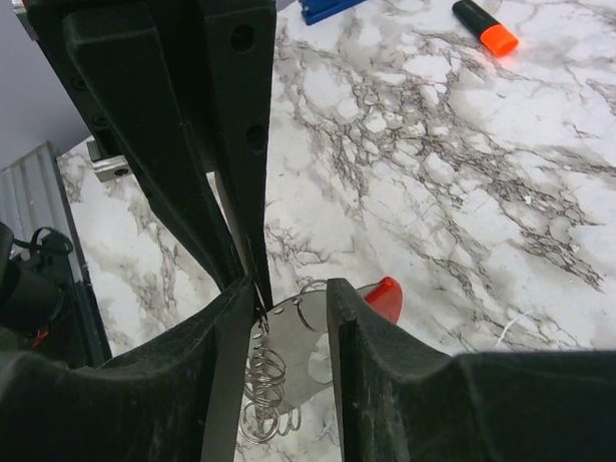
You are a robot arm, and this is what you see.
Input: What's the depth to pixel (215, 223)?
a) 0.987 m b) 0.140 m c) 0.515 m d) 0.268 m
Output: b
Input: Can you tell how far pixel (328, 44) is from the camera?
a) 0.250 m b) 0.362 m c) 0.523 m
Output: c
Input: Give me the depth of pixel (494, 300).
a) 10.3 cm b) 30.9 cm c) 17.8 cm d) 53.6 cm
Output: b
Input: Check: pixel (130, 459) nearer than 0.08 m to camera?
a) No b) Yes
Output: b
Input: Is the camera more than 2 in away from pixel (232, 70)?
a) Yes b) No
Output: a
